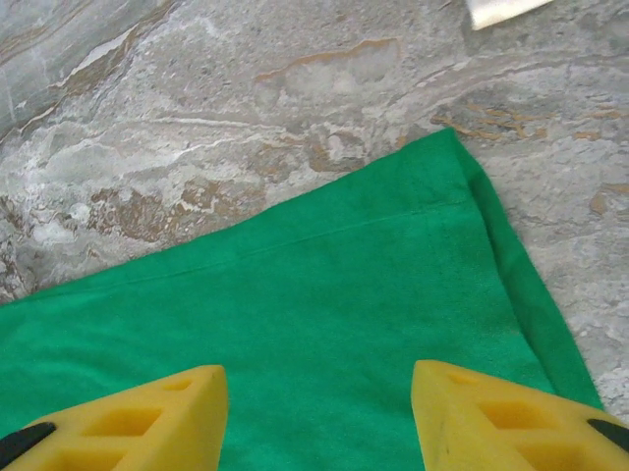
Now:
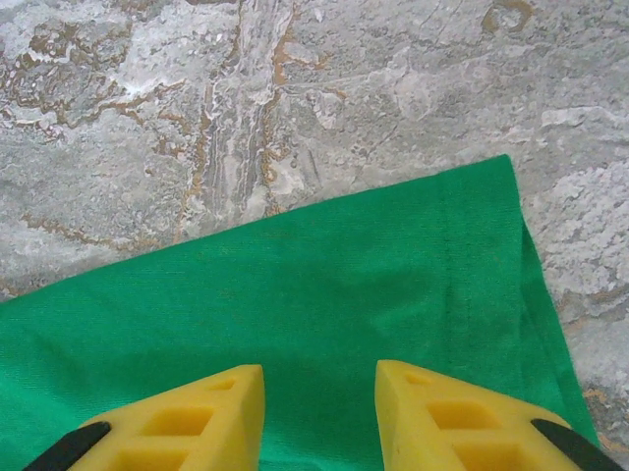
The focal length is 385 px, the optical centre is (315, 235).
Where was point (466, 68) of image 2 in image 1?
[574, 245]
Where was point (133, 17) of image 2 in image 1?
[265, 178]
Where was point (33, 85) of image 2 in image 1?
[186, 230]
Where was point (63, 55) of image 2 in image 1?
[208, 207]
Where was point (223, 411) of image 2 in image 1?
on the gripper
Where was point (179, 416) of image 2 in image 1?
on the gripper
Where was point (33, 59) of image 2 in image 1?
[185, 208]
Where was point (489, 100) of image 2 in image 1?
[598, 276]
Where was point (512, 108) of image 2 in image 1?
[621, 285]
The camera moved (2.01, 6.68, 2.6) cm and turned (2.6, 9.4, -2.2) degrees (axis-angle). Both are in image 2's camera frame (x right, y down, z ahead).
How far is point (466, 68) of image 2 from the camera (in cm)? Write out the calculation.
Same point in image 1: (574, 245)
Lens distortion: small
Corrected for the turn = (574, 245) rotated by (-2.6, -9.4, 2.2) degrees = (490, 269)
Disparity in y = 269 - 68 = 201 px
Pixels from centre = 269 - 235 = 34 px
Depth = (focal length * move down - pixels from centre * move ahead) / disparity = (385 * 6.68 - 34 * 2.6) / 201 = (2571.8 - 88.4) / 201 = 2483.4 / 201 = 12.4 cm
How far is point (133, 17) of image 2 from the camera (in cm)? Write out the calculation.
Same point in image 1: (265, 178)
Lens distortion: small
Corrected for the turn = (265, 178) rotated by (-2.6, -9.4, 2.2) degrees = (201, 191)
Disparity in y = 191 - 17 = 174 px
Pixels from centre = 191 - 235 = -44 px
Depth = (focal length * move down - pixels from centre * move ahead) / disparity = (385 * 6.68 - (-44) * 2.6) / 174 = (2571.8 - (-114.4)) / 174 = 2686.2 / 174 = 15.4 cm
